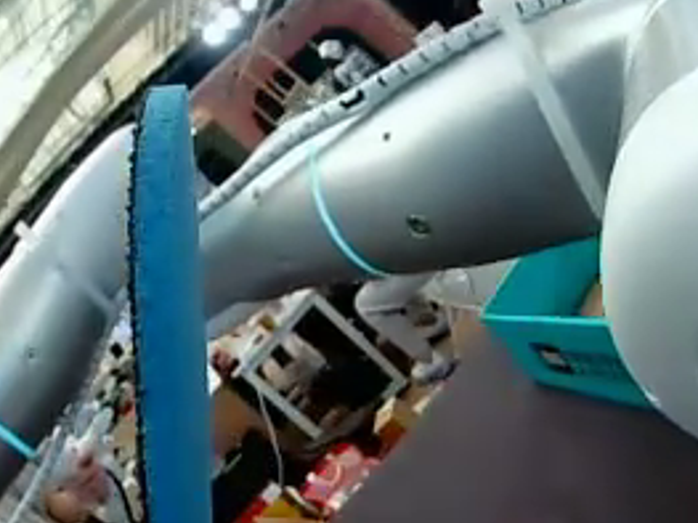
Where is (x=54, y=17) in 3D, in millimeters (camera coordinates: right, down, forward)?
(-3472, -3254, 5918)

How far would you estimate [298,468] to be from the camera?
2396 millimetres

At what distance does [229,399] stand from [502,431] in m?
2.17

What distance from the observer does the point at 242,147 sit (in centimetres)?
720.6

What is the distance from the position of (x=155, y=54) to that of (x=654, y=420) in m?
7.42

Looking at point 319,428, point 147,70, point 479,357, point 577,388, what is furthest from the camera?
point 147,70

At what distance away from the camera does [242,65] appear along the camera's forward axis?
691.8 cm

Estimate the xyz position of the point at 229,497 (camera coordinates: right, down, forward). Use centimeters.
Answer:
(-49.0, 102.9, 224.4)

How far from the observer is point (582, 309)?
2.678 ft

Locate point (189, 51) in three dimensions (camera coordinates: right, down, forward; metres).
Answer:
(-1.954, -2.835, 6.874)

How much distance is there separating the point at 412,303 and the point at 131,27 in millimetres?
5630

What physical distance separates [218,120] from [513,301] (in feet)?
22.61

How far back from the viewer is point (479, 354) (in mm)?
979

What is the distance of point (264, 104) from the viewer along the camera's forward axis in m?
7.05

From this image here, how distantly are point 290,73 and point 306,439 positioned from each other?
5.42 m

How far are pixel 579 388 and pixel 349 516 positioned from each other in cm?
44.9

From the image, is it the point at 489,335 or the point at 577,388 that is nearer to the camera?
the point at 577,388

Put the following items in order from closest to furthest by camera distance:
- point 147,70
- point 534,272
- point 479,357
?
point 534,272 → point 479,357 → point 147,70

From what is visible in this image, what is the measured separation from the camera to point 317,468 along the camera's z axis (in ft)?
6.54

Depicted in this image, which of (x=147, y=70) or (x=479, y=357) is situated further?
(x=147, y=70)

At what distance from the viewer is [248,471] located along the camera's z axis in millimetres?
2397

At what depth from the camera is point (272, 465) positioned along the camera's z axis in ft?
7.97

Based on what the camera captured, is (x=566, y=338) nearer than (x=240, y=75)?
Yes
